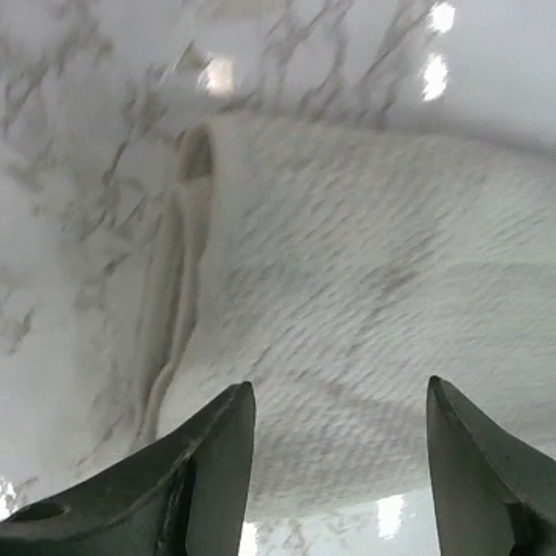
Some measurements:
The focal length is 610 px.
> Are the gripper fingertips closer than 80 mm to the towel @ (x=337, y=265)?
Yes.
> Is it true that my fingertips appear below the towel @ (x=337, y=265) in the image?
Yes.
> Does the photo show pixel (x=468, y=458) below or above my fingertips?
Below.
